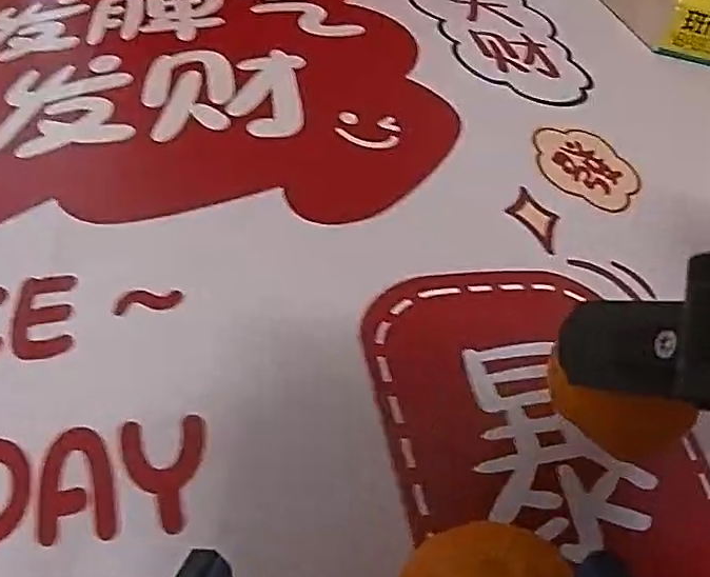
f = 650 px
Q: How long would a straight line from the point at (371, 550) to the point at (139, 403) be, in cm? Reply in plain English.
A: Measured in 3D, the distance from the point at (371, 550) to the point at (139, 403) is 7.2 cm.
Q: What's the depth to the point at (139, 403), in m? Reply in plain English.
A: From where the picture was taken, the point at (139, 403) is about 0.165 m away.
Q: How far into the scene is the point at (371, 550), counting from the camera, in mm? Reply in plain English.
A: The point at (371, 550) appears at a camera distance of 145 mm.
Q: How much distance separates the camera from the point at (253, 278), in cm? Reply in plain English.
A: The point at (253, 278) sits 19.8 cm from the camera.
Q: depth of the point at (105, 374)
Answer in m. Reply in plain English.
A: The point at (105, 374) is at a depth of 0.170 m.
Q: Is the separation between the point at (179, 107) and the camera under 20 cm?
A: No.
